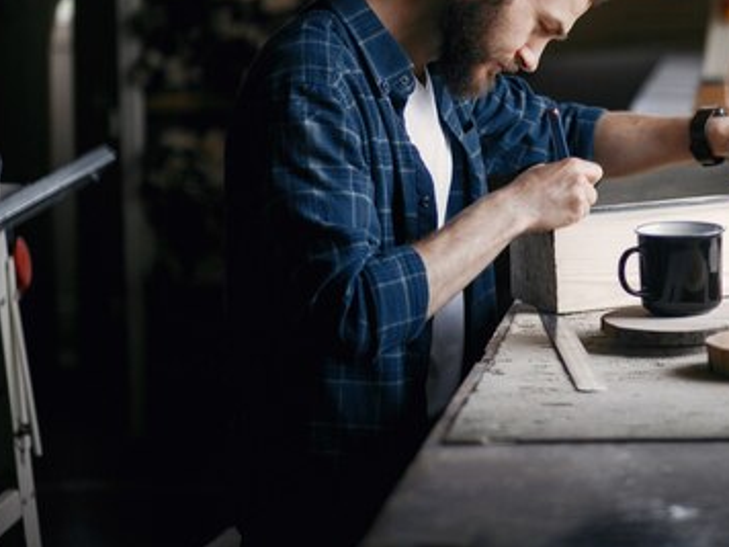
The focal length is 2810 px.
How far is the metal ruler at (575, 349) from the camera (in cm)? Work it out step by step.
Endpoints: (550, 314), (592, 393)
Actual size ≈ 7.6 cm
Apparent size = √((592 - 550)² + (393 - 314)²) = 89 px
Depth = focal length × actual size / apparent size = 2810 × 7.6 / 89 = 240.0 cm
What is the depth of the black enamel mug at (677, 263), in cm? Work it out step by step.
Endpoints: (616, 270), (722, 270)
Actual size ≈ 9.3 cm
Apparent size = 722 - 616 = 106 px
Depth = focal length × actual size / apparent size = 2810 × 9.3 / 106 = 246.5 cm
